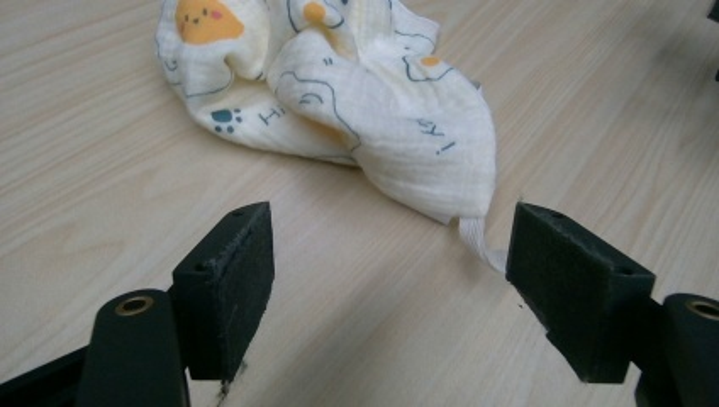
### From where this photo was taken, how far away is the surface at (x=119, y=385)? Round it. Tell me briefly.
The range from the camera to the surface at (x=119, y=385) is 5cm.

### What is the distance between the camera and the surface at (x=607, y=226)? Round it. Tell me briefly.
The z-distance from the camera to the surface at (x=607, y=226) is 19cm.

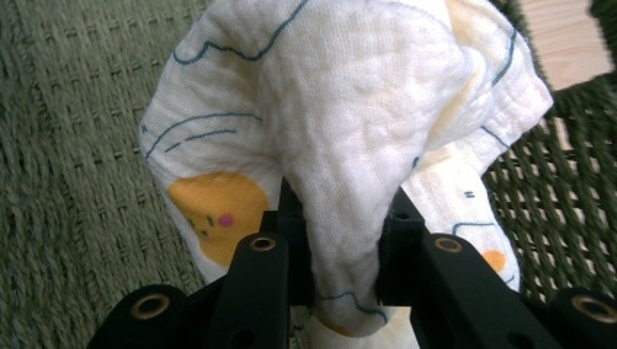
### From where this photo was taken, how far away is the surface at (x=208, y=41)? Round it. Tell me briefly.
The range from the camera to the surface at (x=208, y=41) is 9cm.

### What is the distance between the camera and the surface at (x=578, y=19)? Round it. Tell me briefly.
The z-distance from the camera to the surface at (x=578, y=19) is 27cm.

